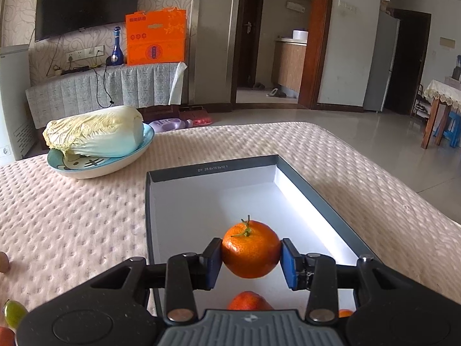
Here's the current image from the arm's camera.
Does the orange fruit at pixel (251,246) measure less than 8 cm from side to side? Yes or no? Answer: yes
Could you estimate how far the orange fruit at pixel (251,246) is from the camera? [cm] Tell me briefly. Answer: It's about 13.3 cm away.
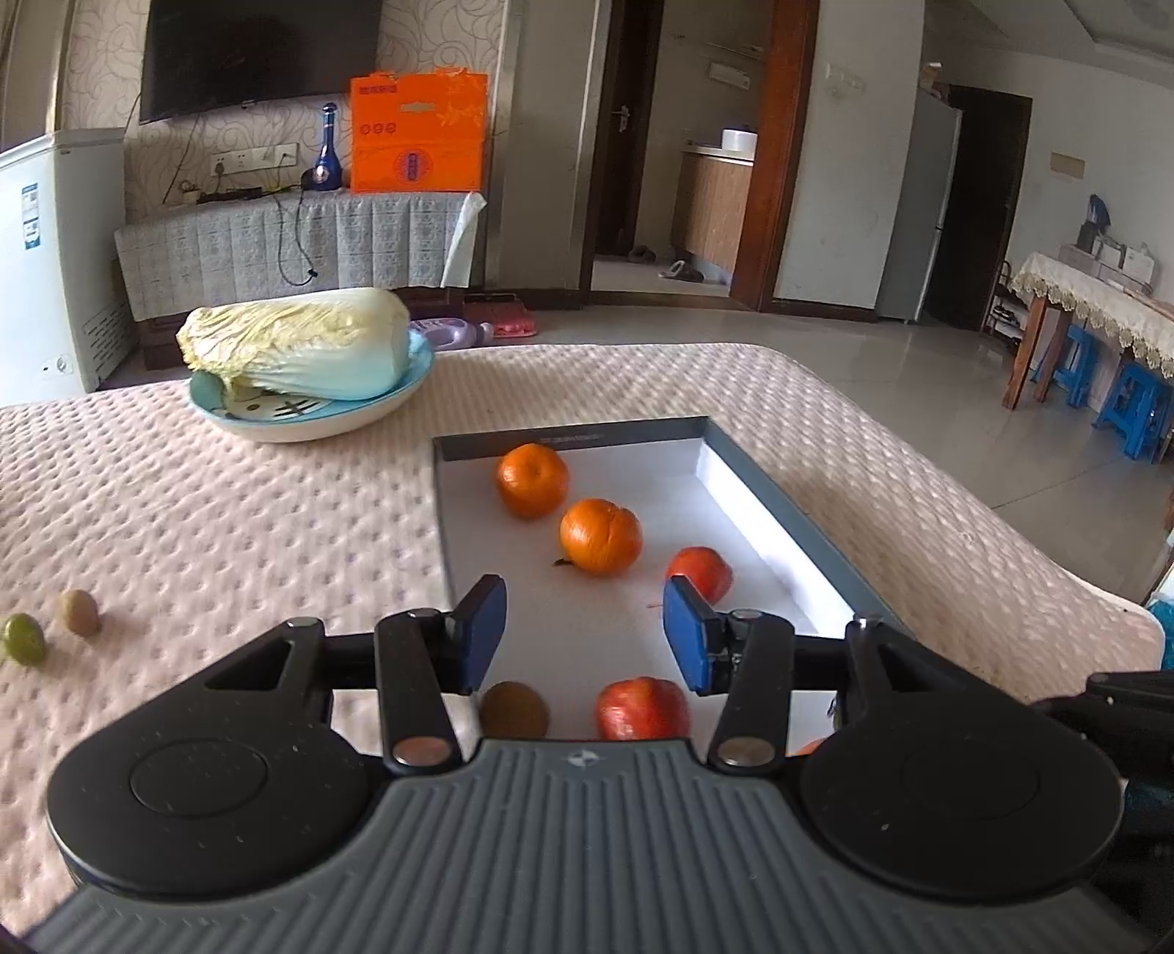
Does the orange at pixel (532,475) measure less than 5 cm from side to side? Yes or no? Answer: yes
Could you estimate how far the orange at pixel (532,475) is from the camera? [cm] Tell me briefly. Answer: It's about 28.7 cm away.
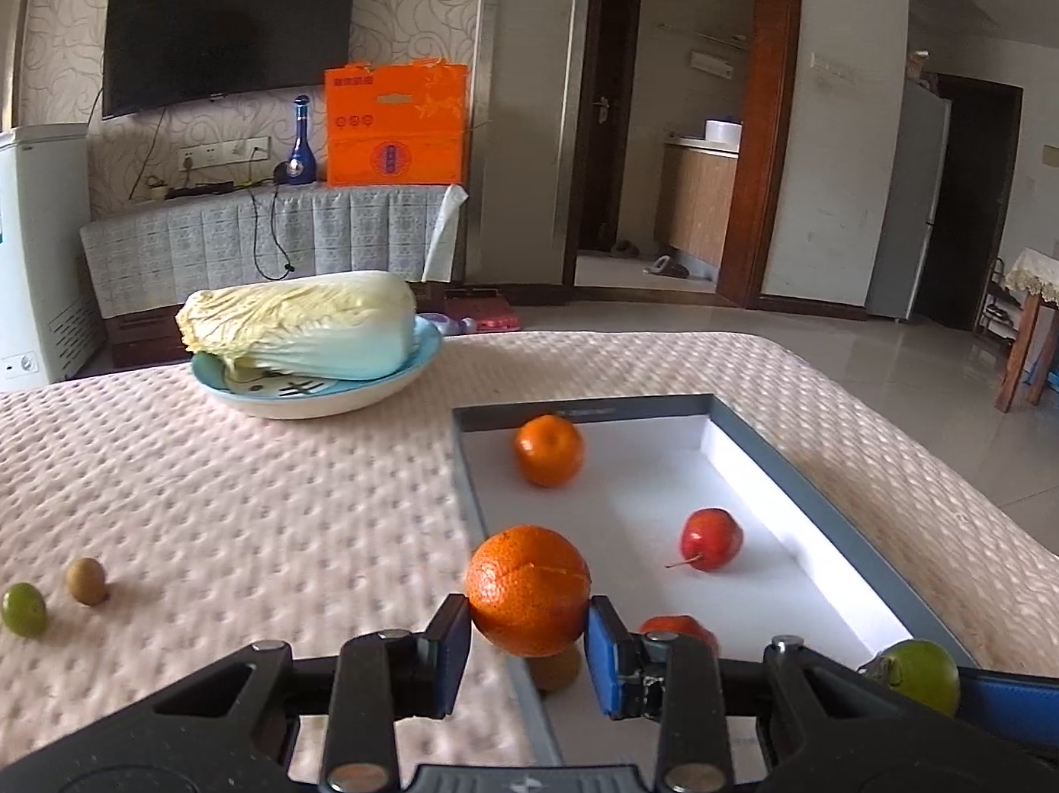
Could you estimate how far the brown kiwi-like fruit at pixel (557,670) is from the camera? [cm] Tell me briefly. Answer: It's about 20.5 cm away.
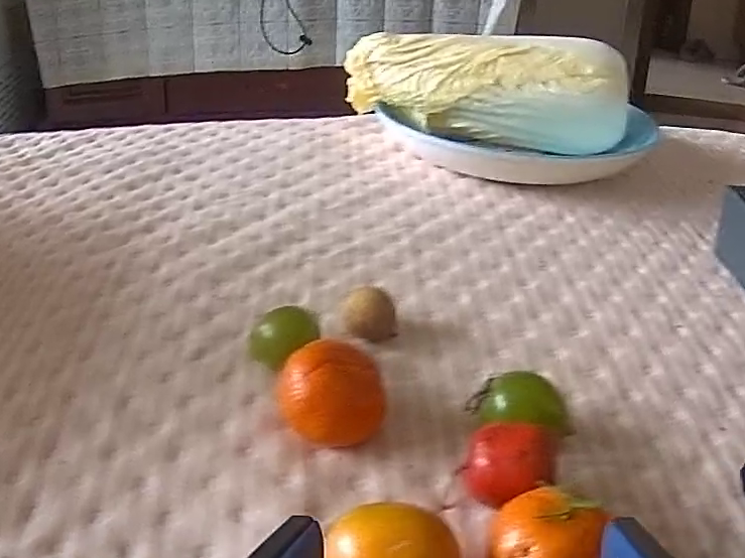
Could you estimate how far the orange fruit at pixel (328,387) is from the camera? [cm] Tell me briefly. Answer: It's about 25.1 cm away.
